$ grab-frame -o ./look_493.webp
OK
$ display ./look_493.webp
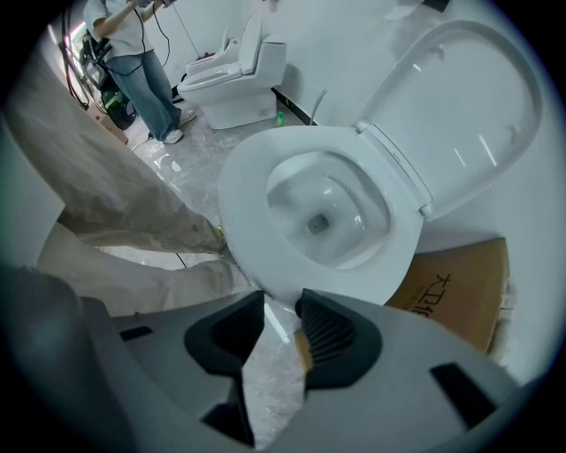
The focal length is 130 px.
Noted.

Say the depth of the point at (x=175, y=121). About 82.6 cm.
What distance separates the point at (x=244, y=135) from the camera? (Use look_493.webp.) I'd say 90.8 cm.
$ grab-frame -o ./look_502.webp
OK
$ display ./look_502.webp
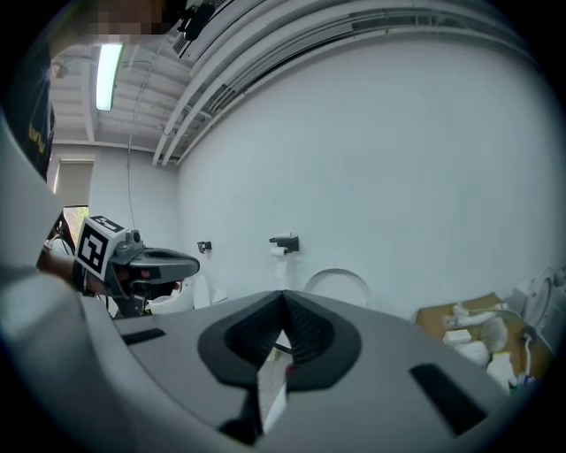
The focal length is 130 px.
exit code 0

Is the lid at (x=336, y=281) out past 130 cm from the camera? Nope
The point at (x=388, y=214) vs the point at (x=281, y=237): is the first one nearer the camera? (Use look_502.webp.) Yep
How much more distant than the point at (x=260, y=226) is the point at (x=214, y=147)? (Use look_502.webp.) The point at (x=214, y=147) is farther by 32.4 cm.
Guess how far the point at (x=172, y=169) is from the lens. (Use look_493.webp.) I'd say 79.9 cm.
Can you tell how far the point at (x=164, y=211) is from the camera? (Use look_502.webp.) I'd estimate 190.5 cm.
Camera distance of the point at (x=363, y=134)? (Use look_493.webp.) That's 34.3 cm.
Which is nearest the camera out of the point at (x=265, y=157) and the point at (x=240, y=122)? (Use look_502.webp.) Looks like the point at (x=265, y=157).
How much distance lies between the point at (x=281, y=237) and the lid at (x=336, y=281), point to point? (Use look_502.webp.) My estimate is 40.9 cm.
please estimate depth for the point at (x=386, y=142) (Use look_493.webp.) It's 30.6 cm away.
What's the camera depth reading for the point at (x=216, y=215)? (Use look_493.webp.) Roughly 72.3 cm.
